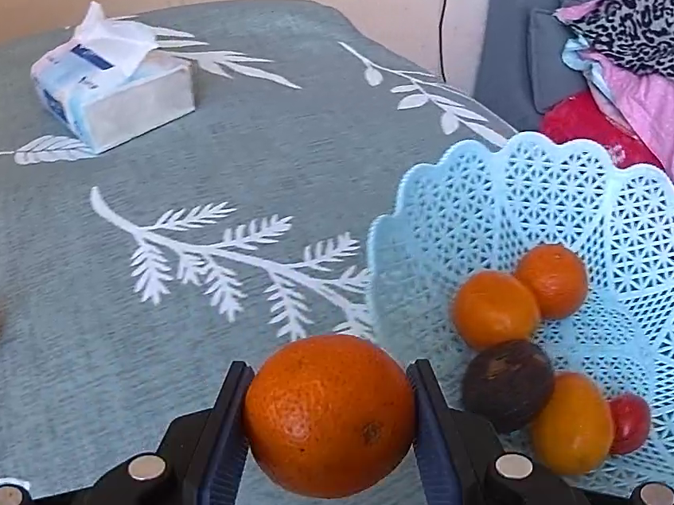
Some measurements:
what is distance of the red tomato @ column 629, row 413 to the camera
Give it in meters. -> ~0.172 m
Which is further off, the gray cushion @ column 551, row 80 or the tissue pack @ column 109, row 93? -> the gray cushion
